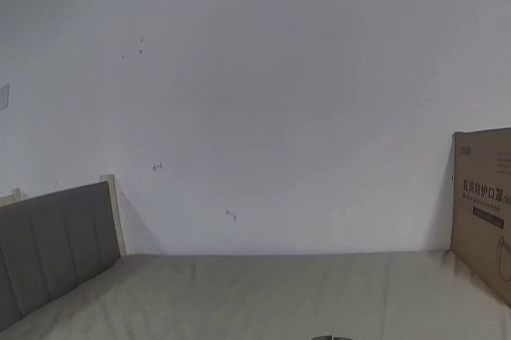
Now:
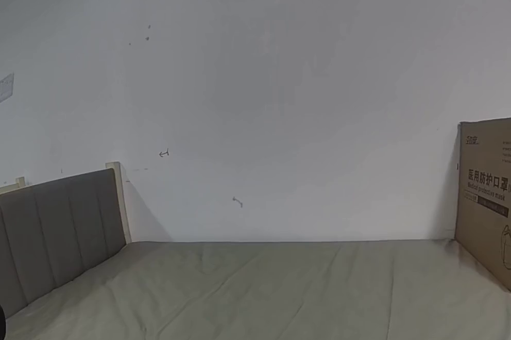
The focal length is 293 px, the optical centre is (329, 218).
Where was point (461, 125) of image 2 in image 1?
[455, 136]
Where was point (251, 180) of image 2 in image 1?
[245, 194]
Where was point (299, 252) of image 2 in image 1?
[293, 266]
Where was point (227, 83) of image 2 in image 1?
[220, 96]
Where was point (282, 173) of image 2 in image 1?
[275, 186]
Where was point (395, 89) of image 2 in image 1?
[388, 100]
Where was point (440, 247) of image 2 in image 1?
[436, 258]
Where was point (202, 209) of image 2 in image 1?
[195, 222]
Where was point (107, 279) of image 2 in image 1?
[101, 293]
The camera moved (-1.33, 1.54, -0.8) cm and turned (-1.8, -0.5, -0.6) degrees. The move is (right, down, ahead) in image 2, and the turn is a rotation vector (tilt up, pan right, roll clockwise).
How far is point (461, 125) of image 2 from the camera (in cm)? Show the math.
In image 1: (455, 136)
Lens distortion: too large to triangulate
Estimated depth ≈ 108.2 cm
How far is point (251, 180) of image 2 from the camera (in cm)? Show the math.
In image 1: (245, 194)
Lens distortion: small
Corrected for the turn = (245, 194) rotated by (1.8, 0.5, 0.6) degrees = (248, 184)
Disparity in y = 184 - 180 = 4 px, too small to triangulate
Estimated depth ≈ 115.4 cm
